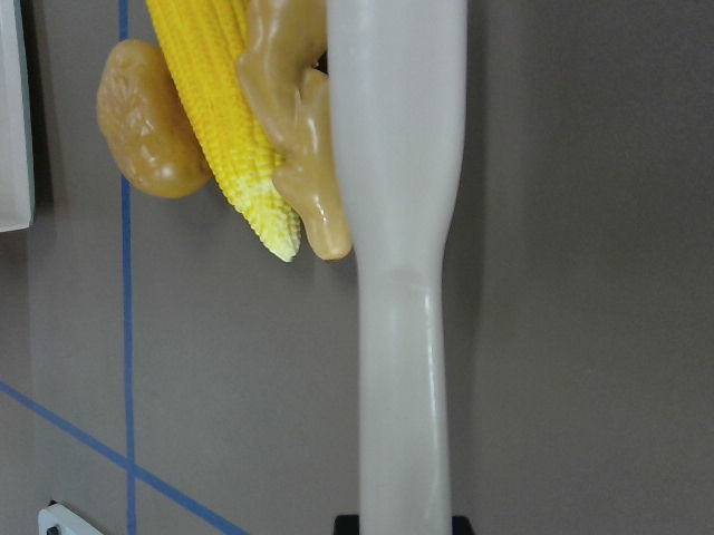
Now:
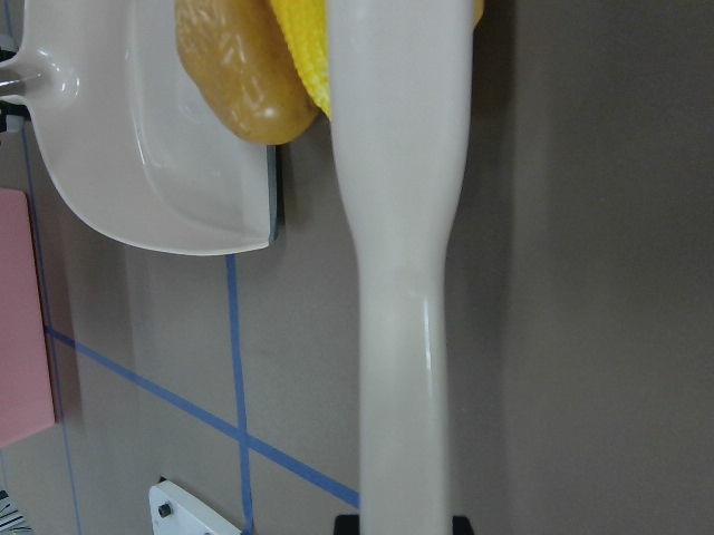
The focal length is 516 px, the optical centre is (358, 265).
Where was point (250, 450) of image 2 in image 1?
[137, 479]
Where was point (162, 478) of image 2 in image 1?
[52, 502]
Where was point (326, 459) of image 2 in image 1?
[202, 490]
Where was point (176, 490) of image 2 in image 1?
[66, 514]
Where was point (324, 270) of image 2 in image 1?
[207, 328]
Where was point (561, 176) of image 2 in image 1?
hidden
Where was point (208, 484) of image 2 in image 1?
[96, 508]
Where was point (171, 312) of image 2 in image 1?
[70, 346]
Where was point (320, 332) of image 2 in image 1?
[202, 380]
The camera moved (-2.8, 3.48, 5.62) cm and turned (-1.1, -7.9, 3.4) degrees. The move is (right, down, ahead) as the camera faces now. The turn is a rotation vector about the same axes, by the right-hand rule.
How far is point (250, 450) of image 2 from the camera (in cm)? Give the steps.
In image 1: (137, 479)
Lens distortion: small
With the camera's turn undone = (137, 479) rotated by (1.1, 7.9, -3.4) degrees = (230, 468)
Parallax in x = 230 - 250 = -20 px
Pixels from centre = 230 - 358 = -128 px
Depth = (focal length × move right - pixels from centre × move ahead) / parallax = (516 × (-2.8) - (-128) × 5.62) / (-20) = (-1444.8 - (-719.36)) / (-20) = -725.44 / (-20) = 36.3 cm
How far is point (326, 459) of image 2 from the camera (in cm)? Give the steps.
In image 1: (202, 490)
Lens distortion: small
With the camera's turn undone = (202, 490) rotated by (1.1, 7.9, -3.4) degrees = (291, 478)
Parallax in x = 291 - 326 = -35 px
Pixels from centre = 291 - 358 = -67 px
Depth = (focal length × move right - pixels from centre × move ahead) / parallax = (516 × (-2.8) - (-67) × 5.62) / (-35) = (-1444.8 - (-376.54)) / (-35) = -1068.26 / (-35) = 30.5 cm
